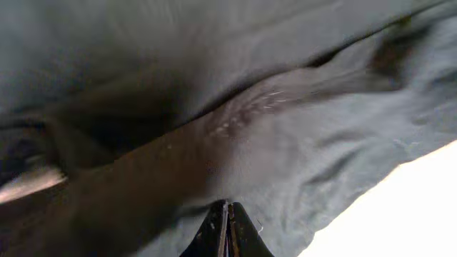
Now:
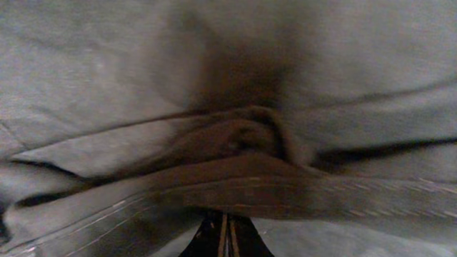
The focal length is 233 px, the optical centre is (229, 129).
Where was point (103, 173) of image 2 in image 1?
out of view
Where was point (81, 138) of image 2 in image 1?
out of view
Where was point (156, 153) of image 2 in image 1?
out of view
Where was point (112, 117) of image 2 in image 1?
out of view
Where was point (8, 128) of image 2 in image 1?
out of view
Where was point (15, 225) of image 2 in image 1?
out of view
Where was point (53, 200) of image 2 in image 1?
out of view
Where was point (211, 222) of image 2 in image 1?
on the gripper
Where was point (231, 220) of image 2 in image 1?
on the gripper
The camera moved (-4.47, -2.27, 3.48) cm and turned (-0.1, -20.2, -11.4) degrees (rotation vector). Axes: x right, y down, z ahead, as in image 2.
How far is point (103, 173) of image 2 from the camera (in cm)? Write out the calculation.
Match in image 1: out of view, so can't triangulate
Estimated depth: about 12.0 cm
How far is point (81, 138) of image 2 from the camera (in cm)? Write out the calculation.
Match in image 1: out of view, so can't triangulate
Estimated depth: about 11.7 cm
